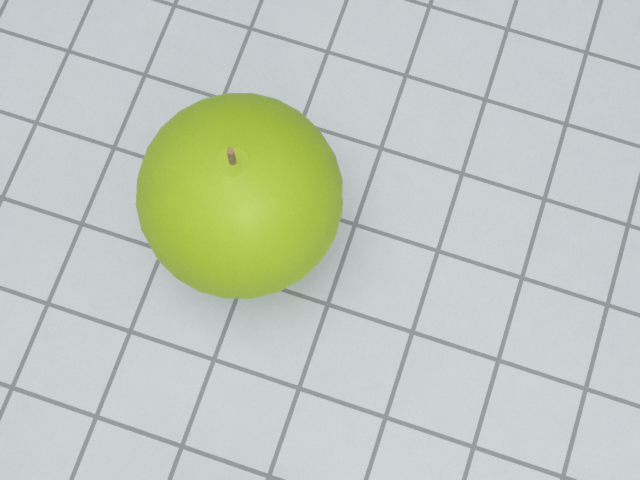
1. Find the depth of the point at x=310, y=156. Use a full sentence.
The estimated depth of the point at x=310, y=156 from the camera is 35.0 cm.
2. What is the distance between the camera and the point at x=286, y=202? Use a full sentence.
The range from the camera to the point at x=286, y=202 is 34.2 cm.
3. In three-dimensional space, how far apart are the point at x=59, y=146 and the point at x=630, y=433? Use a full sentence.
The actual distance between the point at x=59, y=146 and the point at x=630, y=433 is close to 25.5 cm.
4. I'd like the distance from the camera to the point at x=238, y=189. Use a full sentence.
From the viewpoint of this photo, the point at x=238, y=189 is 33.8 cm away.
